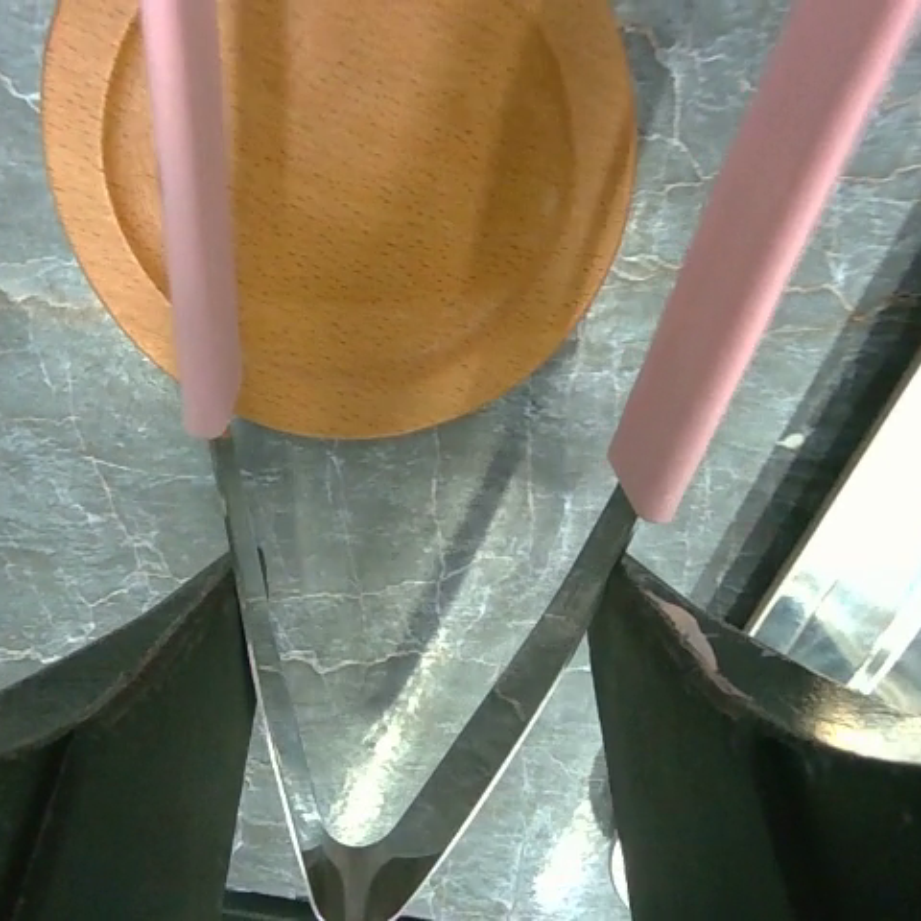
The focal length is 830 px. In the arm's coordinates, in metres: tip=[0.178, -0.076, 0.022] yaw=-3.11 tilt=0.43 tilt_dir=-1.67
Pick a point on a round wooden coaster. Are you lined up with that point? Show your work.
Round wooden coaster: at (377, 212)
Spot straight below the gripper: (420, 521)
Offset right in the picture ~ -0.006 m
Offset up in the picture ~ 0.061 m
Picture right, in the arm's axes = (cos(yaw), sin(yaw)) = (cos(-3.11), sin(-3.11)) = (-1.000, -0.032)
Picture up, in the arm's axes = (-sin(yaw), cos(yaw)) = (0.032, -1.000)
Move = offset right * picture right + offset up * picture up = -0.006 * (-1.000, -0.032) + 0.061 * (0.032, -1.000) = (0.008, -0.061) m
New position = tip + move = (0.178, -0.076) + (0.008, -0.061) = (0.186, -0.137) m
Distance to move = sqrt(0.008**2 + (-0.061)**2) = 0.062 m
Lined up (within 0.02 m)? 0.062 >= 0.02, so no
